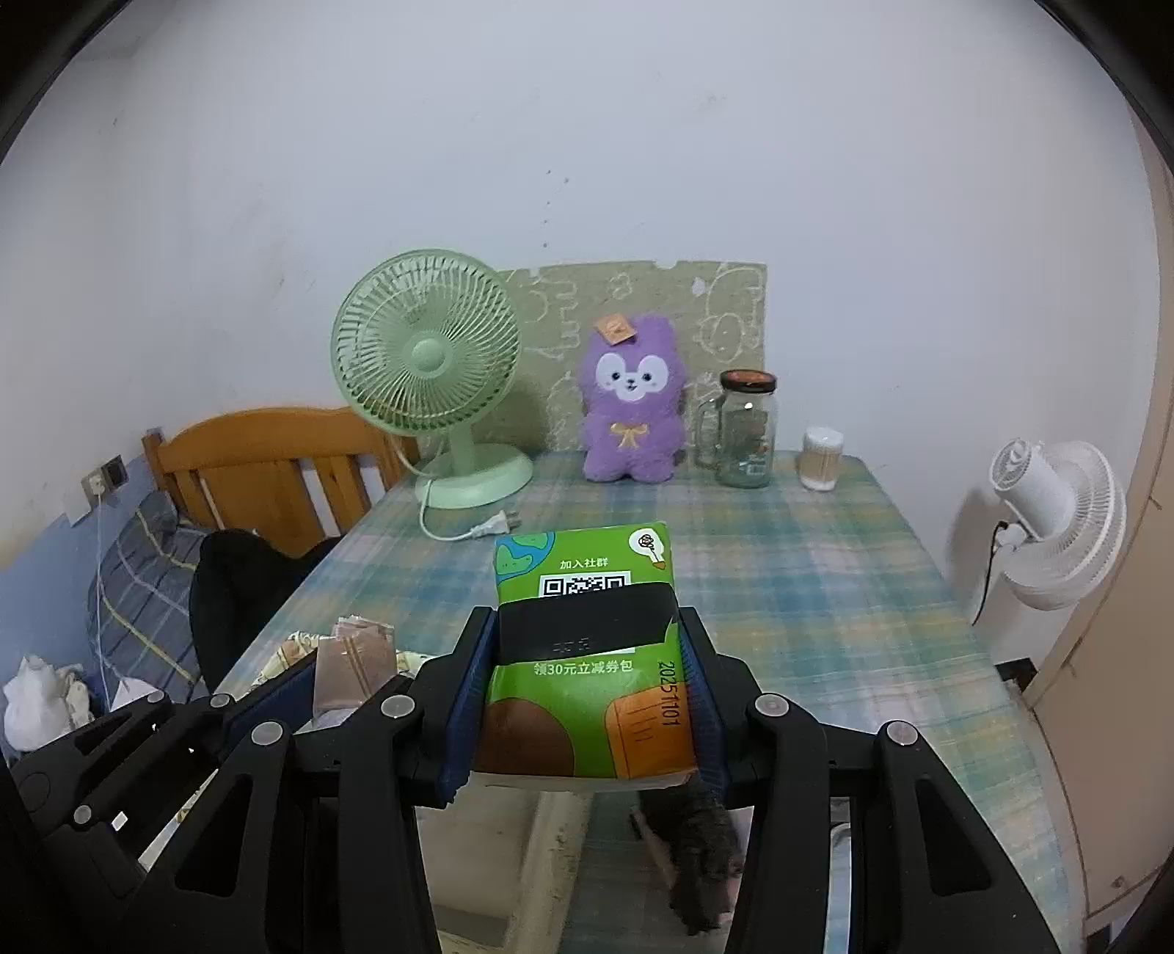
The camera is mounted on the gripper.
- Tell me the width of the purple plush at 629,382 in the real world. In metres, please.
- 0.125 m.
